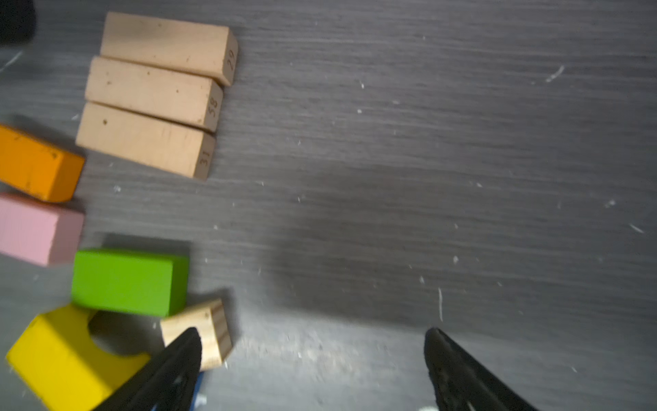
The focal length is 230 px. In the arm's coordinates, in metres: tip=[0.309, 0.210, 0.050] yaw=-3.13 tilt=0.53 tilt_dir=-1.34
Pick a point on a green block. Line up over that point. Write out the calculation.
Green block: pixel (121, 280)
Where the gripper would land: (321, 304)
Error right in the picture ≈ -0.108 m
Error up in the picture ≈ 0.014 m
Picture right, in the arm's axes = (cos(yaw), sin(yaw)) = (cos(-3.13), sin(-3.13)) = (-1.000, -0.012)
Picture up, in the arm's axes = (-sin(yaw), cos(yaw)) = (0.012, -1.000)
Move = error right × picture right + error up × picture up = -0.108 × (-1.000, -0.012) + 0.014 × (0.012, -1.000) = (0.108, -0.013) m
New position = tip + move = (0.309, 0.210) + (0.108, -0.013) = (0.417, 0.197) m
Distance to move = √(0.108² + (-0.013)²) = 0.109 m
Lined up to begin with (within 0.02 m)? 0.109 ≥ 0.02, so no
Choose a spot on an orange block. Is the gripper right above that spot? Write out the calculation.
Orange block: pixel (55, 164)
Where the gripper would land: (321, 304)
Error right in the picture ≈ -0.154 m
Error up in the picture ≈ 0.076 m
Picture right, in the arm's axes = (cos(yaw), sin(yaw)) = (cos(-3.13), sin(-3.13)) = (-1.000, -0.012)
Picture up, in the arm's axes = (-sin(yaw), cos(yaw)) = (0.012, -1.000)
Move = error right × picture right + error up × picture up = -0.154 × (-1.000, -0.012) + 0.076 × (0.012, -1.000) = (0.155, -0.074) m
New position = tip + move = (0.309, 0.210) + (0.155, -0.074) = (0.464, 0.136) m
Distance to move = √(0.155² + (-0.074)²) = 0.172 m
Lined up (within 0.02 m)? 0.172 ≥ 0.02, so no
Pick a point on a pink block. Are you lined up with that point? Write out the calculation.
Pink block: pixel (53, 236)
Where the gripper would land: (321, 304)
Error right in the picture ≈ -0.154 m
Error up in the picture ≈ 0.037 m
Picture right, in the arm's axes = (cos(yaw), sin(yaw)) = (cos(-3.13), sin(-3.13)) = (-1.000, -0.012)
Picture up, in the arm's axes = (-sin(yaw), cos(yaw)) = (0.012, -1.000)
Move = error right × picture right + error up × picture up = -0.154 × (-1.000, -0.012) + 0.037 × (0.012, -1.000) = (0.154, -0.035) m
New position = tip + move = (0.309, 0.210) + (0.154, -0.035) = (0.463, 0.175) m
Distance to move = √(0.154² + (-0.035)²) = 0.158 m
Lined up (within 0.02 m)? 0.158 ≥ 0.02, so no
